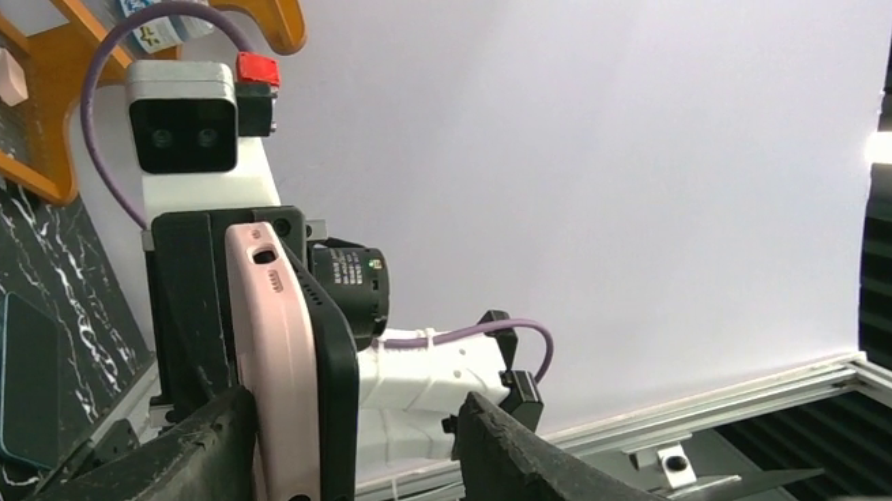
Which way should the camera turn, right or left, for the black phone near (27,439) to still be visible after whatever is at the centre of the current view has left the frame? Left.
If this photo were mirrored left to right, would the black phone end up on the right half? Yes.
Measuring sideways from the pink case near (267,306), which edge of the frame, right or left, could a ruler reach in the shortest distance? Left.
